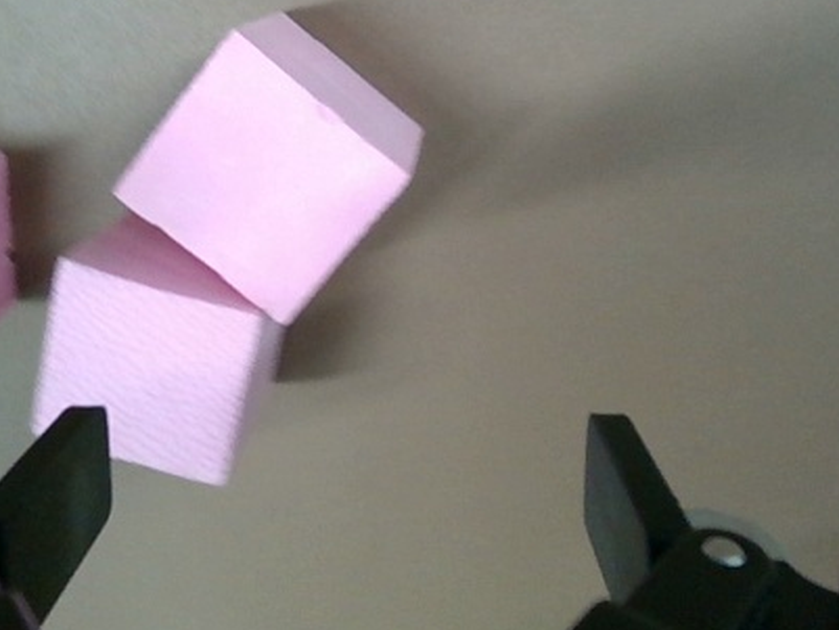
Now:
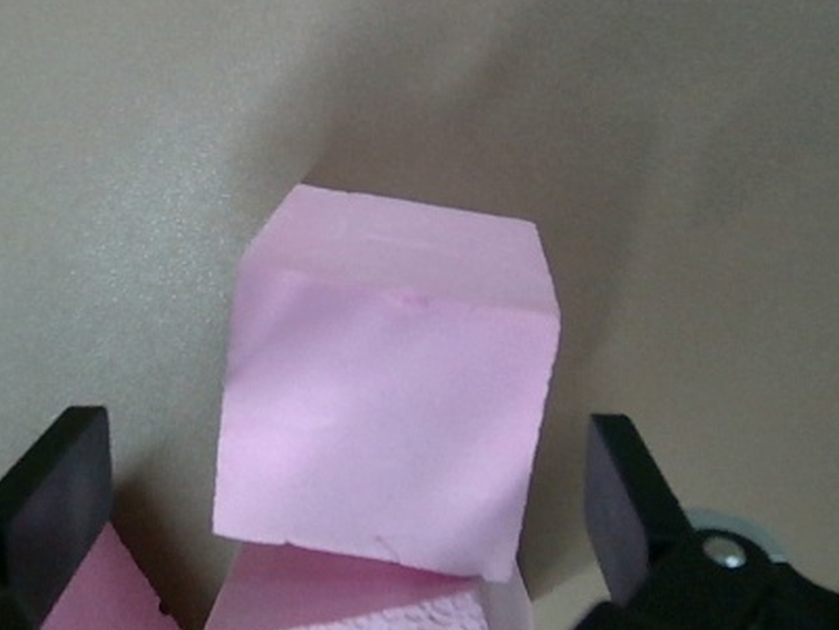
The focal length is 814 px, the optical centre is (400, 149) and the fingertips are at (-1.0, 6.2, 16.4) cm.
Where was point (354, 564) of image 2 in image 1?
[193, 261]
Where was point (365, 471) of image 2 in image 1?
[234, 206]
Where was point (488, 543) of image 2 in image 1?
[284, 293]
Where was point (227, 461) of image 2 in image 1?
[151, 151]
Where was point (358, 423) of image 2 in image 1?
[247, 173]
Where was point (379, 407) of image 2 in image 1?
[266, 170]
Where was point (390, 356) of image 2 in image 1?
[291, 142]
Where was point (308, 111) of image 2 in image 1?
out of view
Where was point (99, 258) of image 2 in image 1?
out of view
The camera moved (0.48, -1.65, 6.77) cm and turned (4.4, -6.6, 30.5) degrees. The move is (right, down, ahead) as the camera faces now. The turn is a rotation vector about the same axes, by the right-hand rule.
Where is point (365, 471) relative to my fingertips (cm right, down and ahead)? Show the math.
In image 1: (234, 206)
Lens distortion: small
Without the rotation = (234, 206) rotated by (-4.4, 6.6, -30.5) degrees = (392, 317)
Parallax in y = 317 − 471 = -154 px
Pixels from centre = 317 − 149 = 168 px
Depth = (focal length × move down − pixels from centre × move ahead) / parallax = (814 × (-1.65) − 168 × 6.77) / (-154) = (-1343.1 − 1137.36) / (-154) = -2480.46 / (-154) = 16.1 cm
Right of the camera = (x − centre x) × depth / focal length = (365 − 400) × 16.1 / 814 = -0.7 cm
Down from the camera = (y − centre y) × depth / focal length = (471 − 149) × 16.1 / 814 = 6.4 cm
From the fingertips = (right, down, depth) − fingertips = (-0.7, 6.4, 16.1) − (-1.0, 6.2, 16.4) = (0.3, 0.2, -0.3) cm
Would closing now pinch that exact spot? yes
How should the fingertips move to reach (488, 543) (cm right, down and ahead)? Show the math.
In image 1: (284, 293)
Lens distortion: small
Without the rotation = (284, 293) rotated by (-4.4, 6.6, -30.5) degrees = (480, 370)
Parallax in y = 370 − 543 = -173 px
Pixels from centre = 370 − 149 = 221 px
Depth = (focal length × move down − pixels from centre × move ahead) / parallax = (814 × (-1.65) − 221 × 6.77) / (-173) = (-1343.1 − 1496.17) / (-173) = -2839.27 / (-173) = 16.4 cm
Right of the camera = (x − centre x) × depth / focal length = (488 − 400) × 16.4 / 814 = 1.8 cm
Down from the camera = (y − centre y) × depth / focal length = (543 − 149) × 16.4 / 814 = 7.9 cm
From the fingertips = (right, down, depth) − fingertips = (1.8, 7.9, 16.4) − (-1.0, 6.2, 16.4) = (2.8, 1.7, 0.0) cm
Would closing now pinch that exact spot? no
